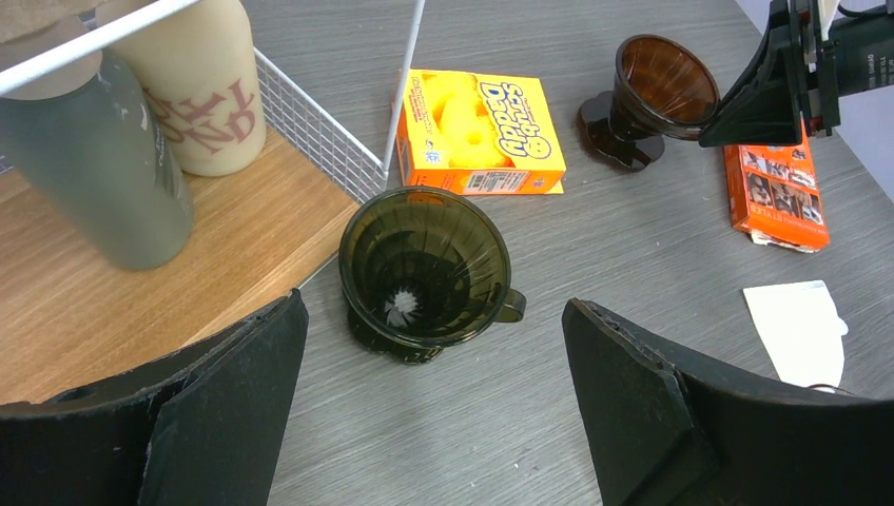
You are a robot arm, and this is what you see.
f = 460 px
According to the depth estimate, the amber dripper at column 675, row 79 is 43.9 cm from the camera.
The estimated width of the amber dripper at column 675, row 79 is 9.0 cm.
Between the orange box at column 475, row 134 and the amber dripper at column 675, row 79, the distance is 21.7 cm.
